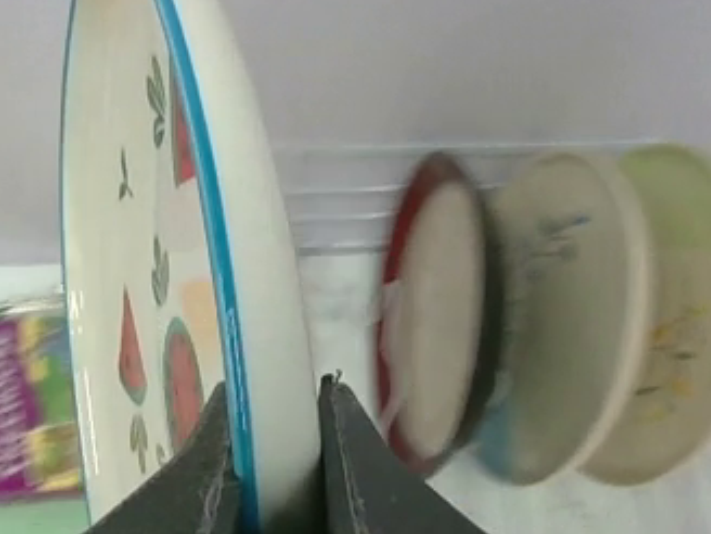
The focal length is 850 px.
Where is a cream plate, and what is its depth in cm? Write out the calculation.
Pixel: (701, 346)
Endpoints: (665, 472), (702, 152)
Span in pixels = √((702 - 665)² + (472 - 152)²) = 322 px
True span ≈ 18.3 cm
Distance = focal length × true span / span in pixels = 850 × 18.3 / 322 = 48.3 cm
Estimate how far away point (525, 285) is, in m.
0.55
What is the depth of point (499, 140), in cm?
58.1
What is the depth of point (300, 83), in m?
0.53
